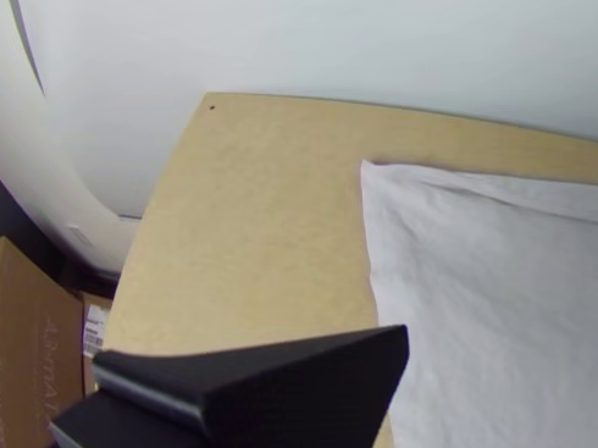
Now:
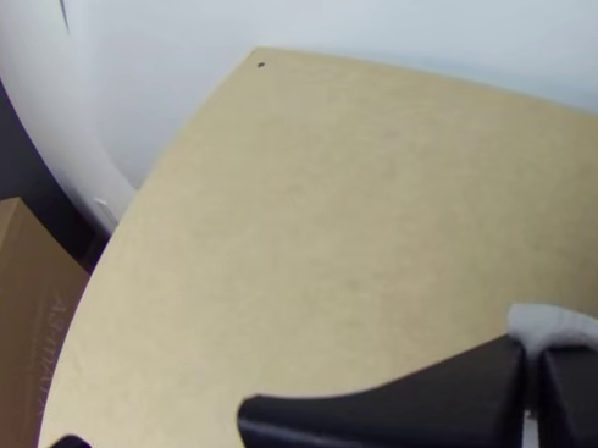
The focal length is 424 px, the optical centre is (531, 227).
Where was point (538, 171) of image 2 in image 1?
[399, 163]
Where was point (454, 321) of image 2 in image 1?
[348, 260]
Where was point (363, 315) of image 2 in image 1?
[297, 263]
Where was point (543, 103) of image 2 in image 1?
[406, 113]
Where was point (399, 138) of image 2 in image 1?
[311, 152]
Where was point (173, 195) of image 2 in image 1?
[171, 209]
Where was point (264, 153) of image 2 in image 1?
[227, 173]
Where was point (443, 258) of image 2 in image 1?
[341, 224]
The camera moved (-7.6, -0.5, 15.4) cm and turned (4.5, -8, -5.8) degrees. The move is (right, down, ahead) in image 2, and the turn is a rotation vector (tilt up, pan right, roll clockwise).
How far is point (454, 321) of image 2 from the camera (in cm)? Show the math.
In image 1: (348, 260)
Lens distortion: too large to triangulate
Depth by eye ~ 21.3 cm
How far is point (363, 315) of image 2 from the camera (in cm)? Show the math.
In image 1: (297, 263)
Lens distortion: too large to triangulate
Depth by eye ~ 20.2 cm
